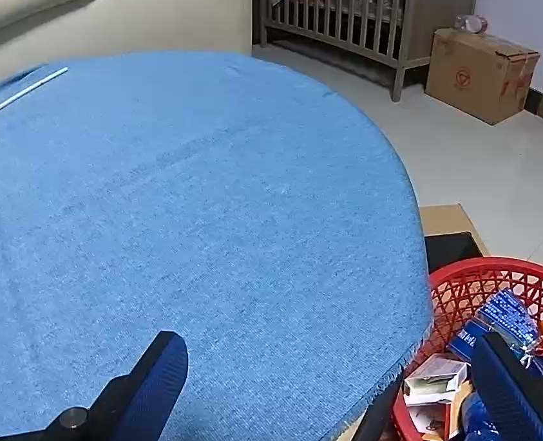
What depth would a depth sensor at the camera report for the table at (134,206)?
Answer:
33.2 cm
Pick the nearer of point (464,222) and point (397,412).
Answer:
Point (397,412)
